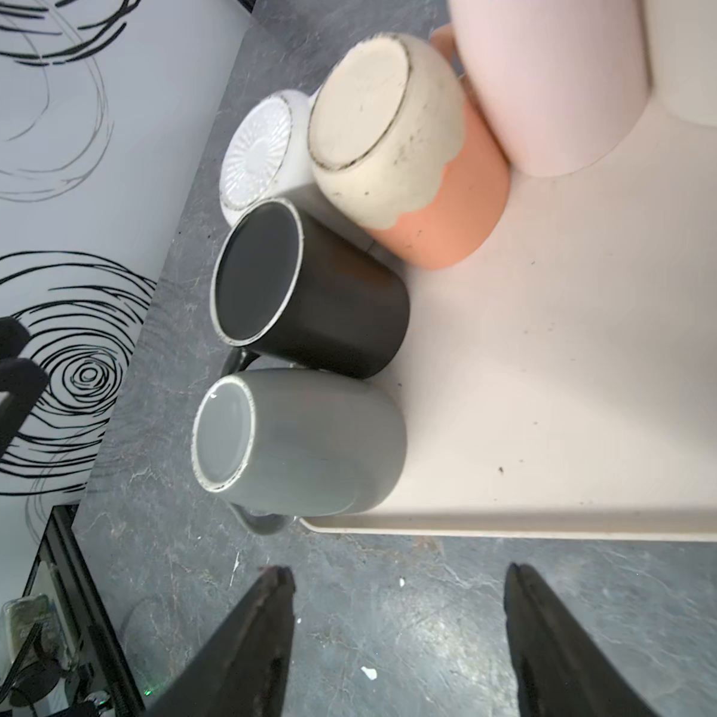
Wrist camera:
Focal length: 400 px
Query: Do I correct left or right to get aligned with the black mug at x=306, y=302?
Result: Left, I think.
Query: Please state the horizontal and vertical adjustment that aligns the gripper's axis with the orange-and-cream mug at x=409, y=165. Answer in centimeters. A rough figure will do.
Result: You'd move 1 centimeter right and 8 centimeters up.
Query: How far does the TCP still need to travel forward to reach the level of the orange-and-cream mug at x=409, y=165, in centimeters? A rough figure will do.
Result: 14 centimeters from the fingertips.
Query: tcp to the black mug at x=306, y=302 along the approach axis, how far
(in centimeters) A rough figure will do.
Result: 13 centimeters more.
